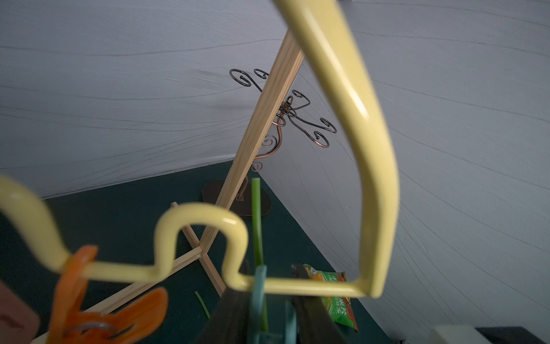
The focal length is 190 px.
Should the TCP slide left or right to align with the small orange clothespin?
left
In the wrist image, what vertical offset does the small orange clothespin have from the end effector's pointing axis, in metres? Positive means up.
-0.006
